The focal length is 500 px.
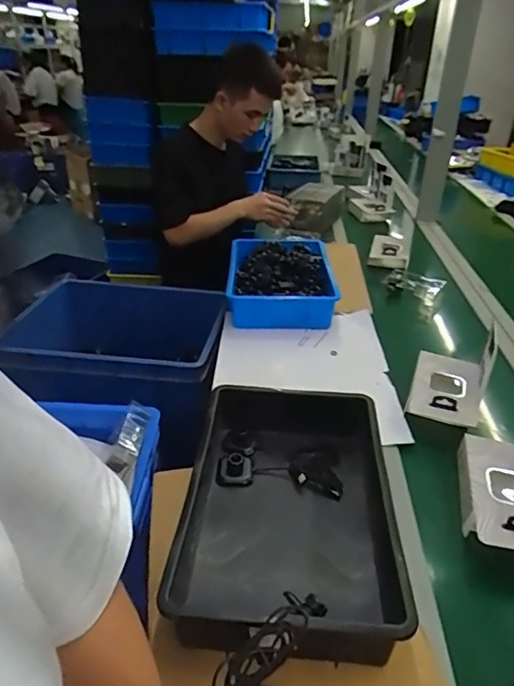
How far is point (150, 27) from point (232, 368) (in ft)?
4.944

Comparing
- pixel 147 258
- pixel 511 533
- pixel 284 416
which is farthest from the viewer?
pixel 147 258

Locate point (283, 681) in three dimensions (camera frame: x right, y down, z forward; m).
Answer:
(0.030, 0.374, 0.547)

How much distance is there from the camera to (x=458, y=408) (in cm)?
90.1

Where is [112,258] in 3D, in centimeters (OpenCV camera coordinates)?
(-67.5, -39.7, 232.1)

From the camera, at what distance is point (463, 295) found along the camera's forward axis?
1402 millimetres

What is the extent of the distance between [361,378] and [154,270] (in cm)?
132.9

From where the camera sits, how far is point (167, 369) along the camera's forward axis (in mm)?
1185

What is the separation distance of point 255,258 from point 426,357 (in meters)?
0.553

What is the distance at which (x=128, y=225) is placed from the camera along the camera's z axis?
2187mm

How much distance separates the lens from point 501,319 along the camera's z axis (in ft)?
4.295

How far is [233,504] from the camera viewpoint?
0.781 meters

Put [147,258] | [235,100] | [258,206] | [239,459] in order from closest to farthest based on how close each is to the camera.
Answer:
[239,459] < [235,100] < [258,206] < [147,258]

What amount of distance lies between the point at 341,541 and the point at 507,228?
1.889 m

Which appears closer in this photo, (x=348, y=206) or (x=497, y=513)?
(x=497, y=513)

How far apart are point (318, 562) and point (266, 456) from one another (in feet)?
0.637

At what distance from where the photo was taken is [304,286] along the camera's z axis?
1297 millimetres

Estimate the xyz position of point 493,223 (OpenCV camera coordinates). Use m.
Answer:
(1.107, -0.559, 2.324)

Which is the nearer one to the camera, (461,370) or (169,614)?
(169,614)

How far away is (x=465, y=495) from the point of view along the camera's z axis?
2.511 ft

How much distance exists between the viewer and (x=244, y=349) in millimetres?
1221

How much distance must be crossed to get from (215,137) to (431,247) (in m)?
0.883

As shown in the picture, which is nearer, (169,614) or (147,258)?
(169,614)
